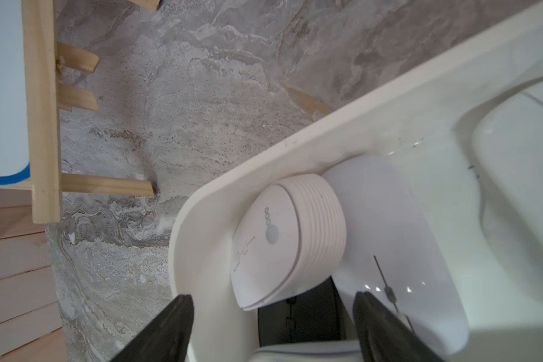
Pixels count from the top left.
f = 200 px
how much to nudge the hand left or right for the ribbed mouse at <290, 238>
Answer in inches.
Right 0.3 in.

How far must the end effector move forward until its tips are level with the ribbed mouse at <290, 238>?
1. 2.6 in
2. 0.6 in
3. 1.2 in
2. 0.6 in

Estimate the vertical offset, in the gripper's own frame, from the end-effector axis to the ribbed mouse at <290, 238>.
1. down 0.9 in
2. up 0.9 in
2. up 0.9 in

